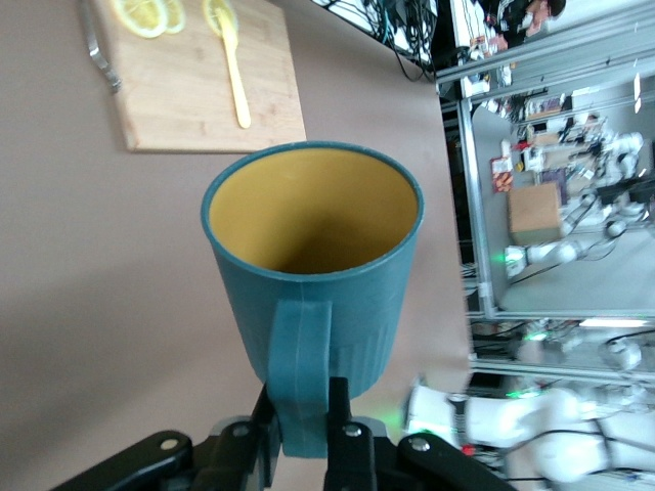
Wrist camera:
the cup at (x=312, y=257) depth estimate (centimeters)	19
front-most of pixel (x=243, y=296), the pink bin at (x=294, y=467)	no pink bin in this image
